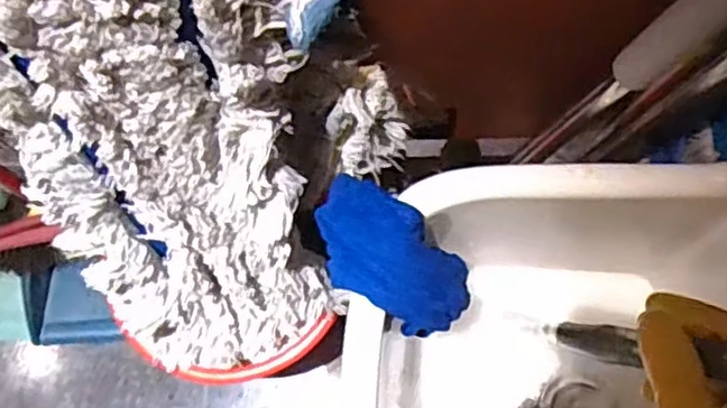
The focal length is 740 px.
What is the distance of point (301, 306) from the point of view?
0.855m

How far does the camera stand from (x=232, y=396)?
1.182 m

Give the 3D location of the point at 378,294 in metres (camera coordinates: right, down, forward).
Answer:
(0.012, 0.074, 0.601)

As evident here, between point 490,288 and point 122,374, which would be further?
point 122,374

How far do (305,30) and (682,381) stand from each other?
0.269 metres

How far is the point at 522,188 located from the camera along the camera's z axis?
2.025 ft

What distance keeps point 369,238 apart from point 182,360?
42.8 centimetres

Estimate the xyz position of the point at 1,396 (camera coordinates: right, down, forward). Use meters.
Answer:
(-0.580, 0.308, 1.191)

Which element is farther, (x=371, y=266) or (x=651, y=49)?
(x=371, y=266)

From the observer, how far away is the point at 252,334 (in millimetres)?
934

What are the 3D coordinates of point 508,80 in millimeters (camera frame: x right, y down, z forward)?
(201, -172, 1022)

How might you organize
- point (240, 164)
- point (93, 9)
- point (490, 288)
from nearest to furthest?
point (93, 9) → point (240, 164) → point (490, 288)

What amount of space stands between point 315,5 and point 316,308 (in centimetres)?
53.8

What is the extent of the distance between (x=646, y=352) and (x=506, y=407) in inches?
20.14

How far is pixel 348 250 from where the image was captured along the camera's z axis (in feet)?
1.975

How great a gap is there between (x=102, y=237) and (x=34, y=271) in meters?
0.538

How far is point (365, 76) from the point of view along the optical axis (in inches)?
30.95

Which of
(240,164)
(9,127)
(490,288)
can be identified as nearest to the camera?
(9,127)

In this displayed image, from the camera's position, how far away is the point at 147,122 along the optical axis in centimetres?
58.7

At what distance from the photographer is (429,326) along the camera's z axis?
64.8 centimetres

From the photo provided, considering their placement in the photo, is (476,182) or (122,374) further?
(122,374)

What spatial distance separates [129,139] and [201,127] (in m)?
0.060

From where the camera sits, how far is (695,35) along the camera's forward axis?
47.3cm
